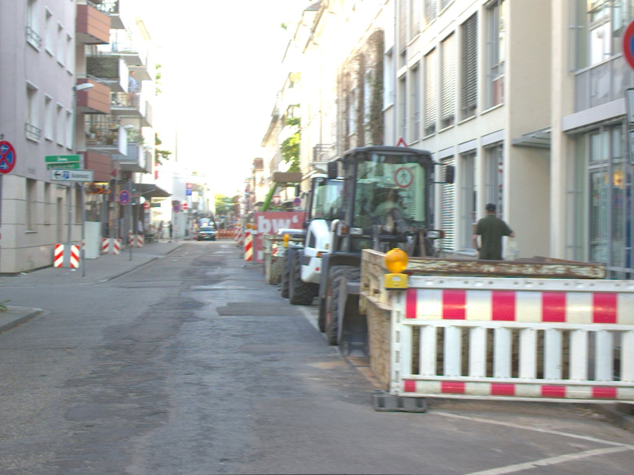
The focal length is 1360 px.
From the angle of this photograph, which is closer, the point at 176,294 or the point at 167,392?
the point at 167,392

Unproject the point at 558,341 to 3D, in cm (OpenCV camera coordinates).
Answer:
(209, 90, 1175)

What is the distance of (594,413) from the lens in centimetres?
1112

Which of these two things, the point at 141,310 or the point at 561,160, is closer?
the point at 141,310

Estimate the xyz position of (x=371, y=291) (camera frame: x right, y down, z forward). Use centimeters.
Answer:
(62, 61, 1553)

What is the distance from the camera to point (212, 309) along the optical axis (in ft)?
75.2

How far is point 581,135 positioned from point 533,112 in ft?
14.6

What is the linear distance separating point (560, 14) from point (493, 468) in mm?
20681

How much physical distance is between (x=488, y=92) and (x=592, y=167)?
843 centimetres

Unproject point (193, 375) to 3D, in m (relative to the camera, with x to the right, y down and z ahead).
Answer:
(-1.22, 1.35, 13.42)

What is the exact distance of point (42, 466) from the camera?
27.2ft

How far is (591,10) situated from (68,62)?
25.4 metres

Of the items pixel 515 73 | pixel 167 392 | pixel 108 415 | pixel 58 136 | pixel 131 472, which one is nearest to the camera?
pixel 131 472

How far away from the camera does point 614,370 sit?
13.3m

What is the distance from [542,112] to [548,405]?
17.1 metres

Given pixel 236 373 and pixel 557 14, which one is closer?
pixel 236 373

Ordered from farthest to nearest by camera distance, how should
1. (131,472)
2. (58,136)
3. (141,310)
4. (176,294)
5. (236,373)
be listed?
1. (58,136)
2. (176,294)
3. (141,310)
4. (236,373)
5. (131,472)

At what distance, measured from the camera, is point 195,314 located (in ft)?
71.8

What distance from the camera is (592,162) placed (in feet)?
76.4

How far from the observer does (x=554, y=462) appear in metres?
8.66

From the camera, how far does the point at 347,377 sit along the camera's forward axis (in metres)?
13.1

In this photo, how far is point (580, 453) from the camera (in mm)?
8949

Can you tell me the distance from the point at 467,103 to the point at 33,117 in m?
12.0
